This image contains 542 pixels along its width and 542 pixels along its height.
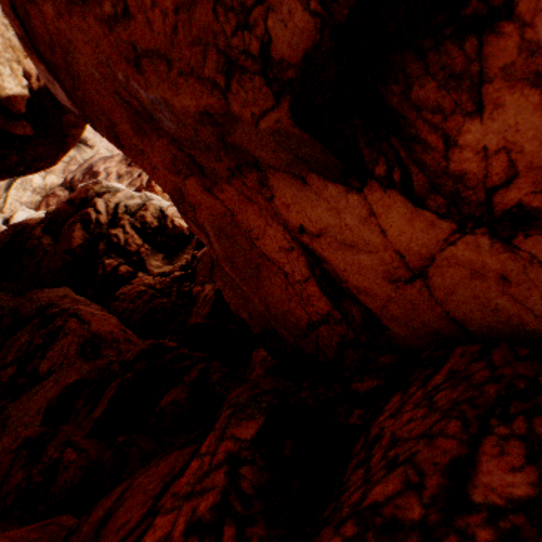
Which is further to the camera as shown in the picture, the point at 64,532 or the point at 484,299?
the point at 64,532

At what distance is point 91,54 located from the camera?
26.7 ft

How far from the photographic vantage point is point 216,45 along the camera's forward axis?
634cm

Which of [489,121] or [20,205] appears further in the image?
[20,205]

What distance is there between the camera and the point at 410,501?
3.87m

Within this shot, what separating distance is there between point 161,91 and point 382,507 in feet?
21.8

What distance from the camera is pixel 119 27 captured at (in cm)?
712

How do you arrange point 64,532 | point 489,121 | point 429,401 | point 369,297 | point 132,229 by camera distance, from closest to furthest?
point 489,121 < point 429,401 < point 369,297 < point 64,532 < point 132,229

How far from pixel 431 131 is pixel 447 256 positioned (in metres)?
1.83

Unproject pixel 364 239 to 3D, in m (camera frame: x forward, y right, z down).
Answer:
(7.29, 1.48, -0.50)

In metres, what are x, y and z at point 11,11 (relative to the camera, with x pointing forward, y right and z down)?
(8.77, -4.62, -4.70)

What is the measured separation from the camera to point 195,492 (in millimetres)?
5544

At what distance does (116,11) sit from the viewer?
693 cm

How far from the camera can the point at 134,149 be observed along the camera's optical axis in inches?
391

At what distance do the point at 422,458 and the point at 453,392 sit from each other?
1021 millimetres

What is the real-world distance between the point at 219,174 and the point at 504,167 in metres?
5.43

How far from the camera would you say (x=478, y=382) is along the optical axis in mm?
4800

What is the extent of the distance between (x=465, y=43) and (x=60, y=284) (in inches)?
1434

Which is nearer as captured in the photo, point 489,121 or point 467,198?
point 489,121

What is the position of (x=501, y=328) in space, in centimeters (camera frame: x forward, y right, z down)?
(632, 319, 79)

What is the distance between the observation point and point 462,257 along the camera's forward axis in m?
6.16

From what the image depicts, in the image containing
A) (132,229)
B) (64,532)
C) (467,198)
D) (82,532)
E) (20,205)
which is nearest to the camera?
(467,198)

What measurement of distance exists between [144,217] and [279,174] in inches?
1353
